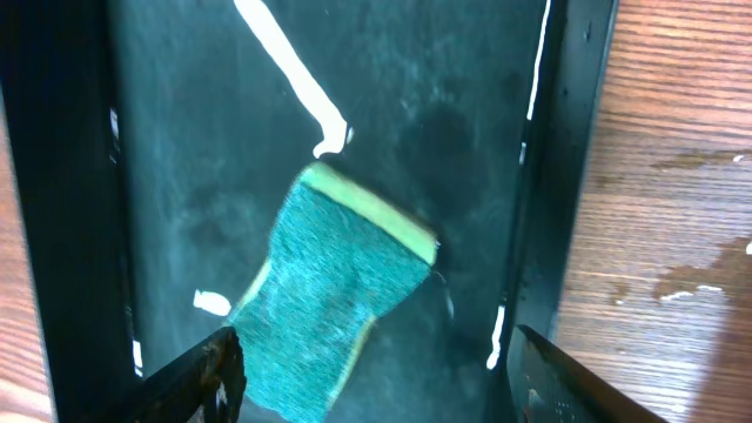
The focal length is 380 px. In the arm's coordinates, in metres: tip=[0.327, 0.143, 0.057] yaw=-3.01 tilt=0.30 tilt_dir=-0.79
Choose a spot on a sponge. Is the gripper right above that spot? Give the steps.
Sponge: at (348, 263)
Spot straight below the gripper: (395, 283)
Error right in the picture ~ -0.017 m
Error up in the picture ~ 0.006 m
Picture right, in the arm's axes = (cos(yaw), sin(yaw)) = (cos(-3.01), sin(-3.01)) = (-0.991, -0.131)
Picture up, in the arm's axes = (-sin(yaw), cos(yaw)) = (0.131, -0.991)
Move = error right * picture right + error up * picture up = -0.017 * (-0.991, -0.131) + 0.006 * (0.131, -0.991) = (0.018, -0.004) m
Target = tip + move = (0.327, 0.143) + (0.018, -0.004) = (0.345, 0.139) m
Distance to move = sqrt(0.018**2 + (-0.004)**2) = 0.018 m
Lined up (within 0.02 m)? 0.018 < 0.02, so yes
